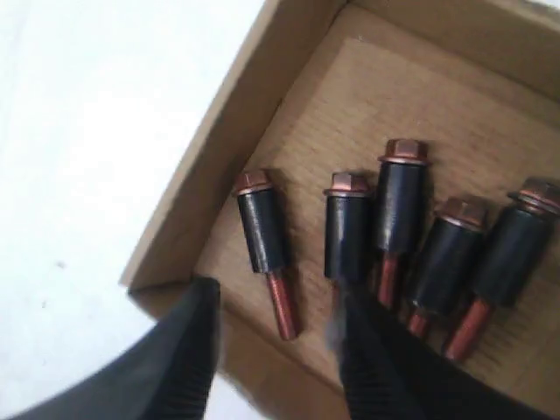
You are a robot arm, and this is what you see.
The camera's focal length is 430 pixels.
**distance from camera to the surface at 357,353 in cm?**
Approximately 9.6 cm.

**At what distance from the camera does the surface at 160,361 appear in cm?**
Approximately 7.6 cm.

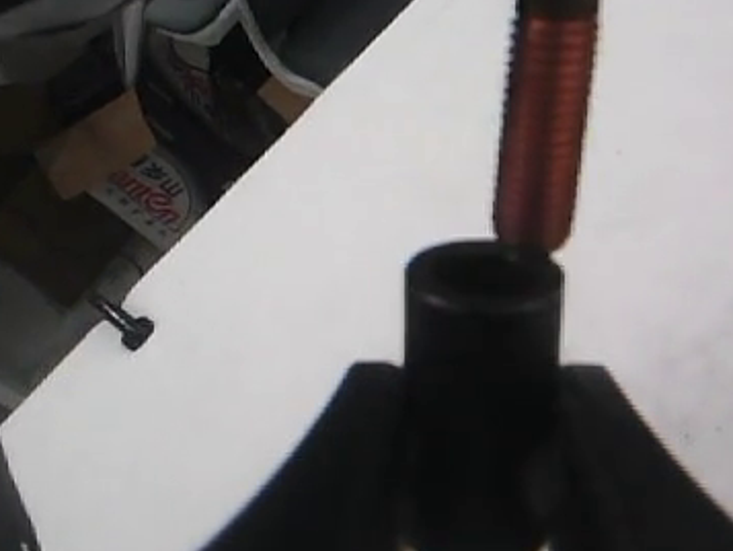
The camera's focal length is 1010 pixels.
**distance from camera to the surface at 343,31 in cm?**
Approximately 145.0 cm.

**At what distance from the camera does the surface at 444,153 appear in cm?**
Approximately 60.2 cm.

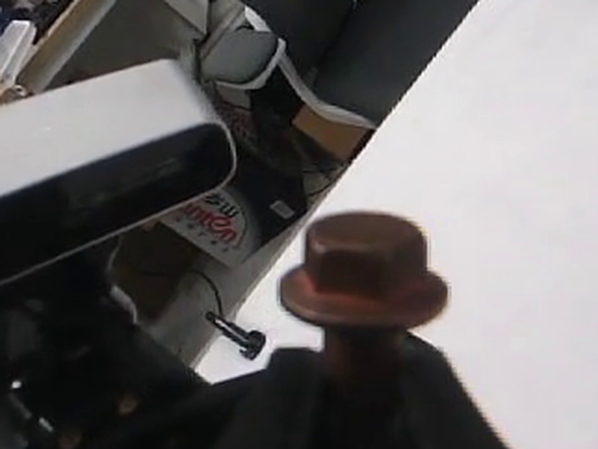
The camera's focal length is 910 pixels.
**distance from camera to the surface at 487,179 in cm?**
Approximately 62.1 cm.

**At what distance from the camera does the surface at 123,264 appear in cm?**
Approximately 223.6 cm.

